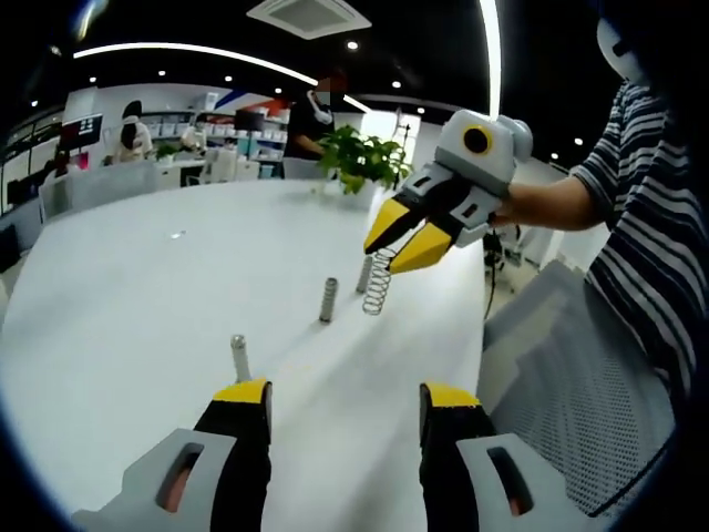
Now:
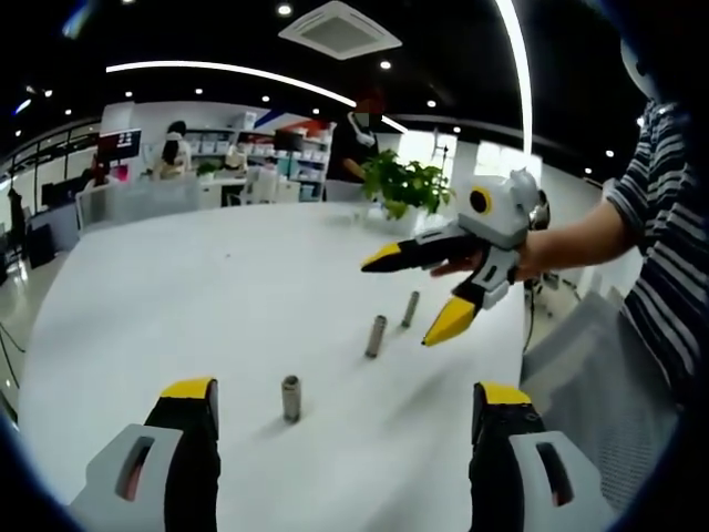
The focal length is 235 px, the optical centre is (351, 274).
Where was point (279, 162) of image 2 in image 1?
[239, 142]
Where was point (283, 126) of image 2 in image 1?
[244, 106]
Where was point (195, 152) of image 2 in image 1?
[155, 135]
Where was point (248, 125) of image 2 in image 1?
[209, 106]
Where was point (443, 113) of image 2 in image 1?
[408, 94]
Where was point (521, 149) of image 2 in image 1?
hidden
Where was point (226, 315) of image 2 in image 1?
[183, 289]
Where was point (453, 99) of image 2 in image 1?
[419, 80]
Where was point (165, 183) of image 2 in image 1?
[125, 167]
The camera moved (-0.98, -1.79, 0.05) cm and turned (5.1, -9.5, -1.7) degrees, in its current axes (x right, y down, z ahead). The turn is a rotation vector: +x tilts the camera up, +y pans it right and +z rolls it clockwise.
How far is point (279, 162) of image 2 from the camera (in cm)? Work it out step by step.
In image 1: (239, 142)
Lens distortion: too large to triangulate
Estimated depth ~ 370.8 cm
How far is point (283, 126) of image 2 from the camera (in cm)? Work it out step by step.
In image 1: (244, 106)
Lens distortion: too large to triangulate
Estimated depth ~ 437.4 cm
